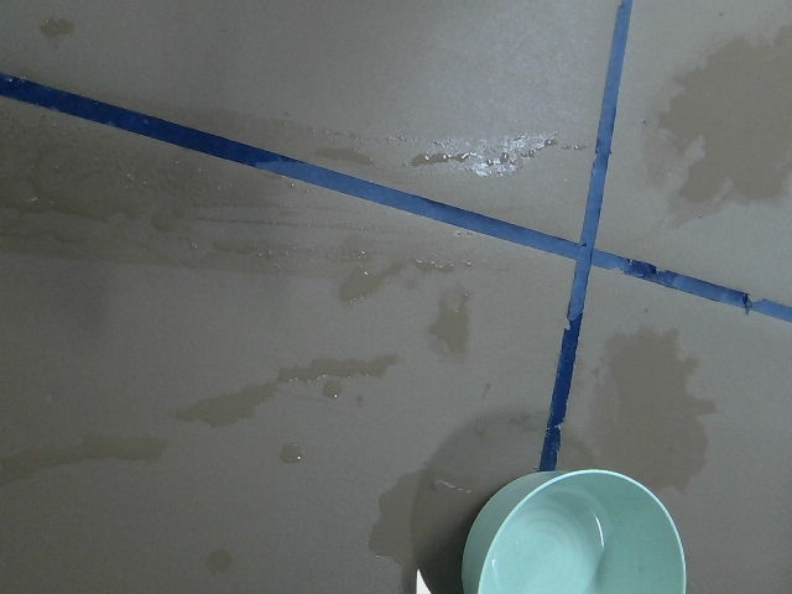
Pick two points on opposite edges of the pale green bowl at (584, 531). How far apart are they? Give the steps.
Actual span ~ 10.7 cm
Opposite edges: (469, 532), (677, 532)
Span in the image = 677 - 469 = 208 px
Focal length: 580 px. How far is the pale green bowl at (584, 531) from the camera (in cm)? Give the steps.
Distance = focal length * actual span / span in the image = 580 * 10.7 / 208 = 29.8 cm
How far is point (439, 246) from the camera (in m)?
0.31
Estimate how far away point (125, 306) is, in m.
0.27
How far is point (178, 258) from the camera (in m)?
0.28
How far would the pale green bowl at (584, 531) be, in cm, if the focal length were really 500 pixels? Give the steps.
Distance = focal length * actual span / span in the image = 500 * 10.7 / 208 = 25.7 cm
